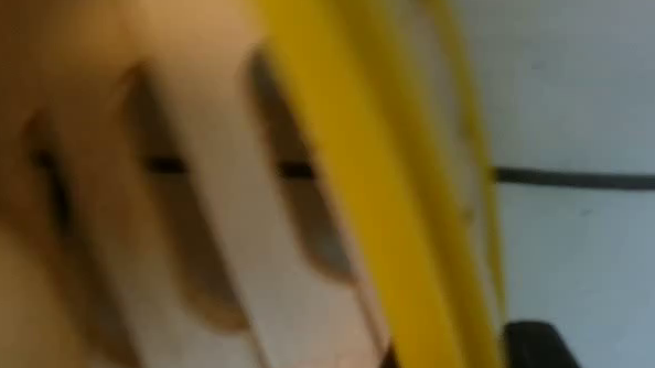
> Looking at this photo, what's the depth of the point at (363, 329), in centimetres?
Depth: 12.6 cm.
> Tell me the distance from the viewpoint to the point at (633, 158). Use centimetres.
Close to 13.9 cm.
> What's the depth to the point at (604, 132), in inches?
5.5 in from the camera.
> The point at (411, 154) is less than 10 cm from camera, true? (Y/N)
Y
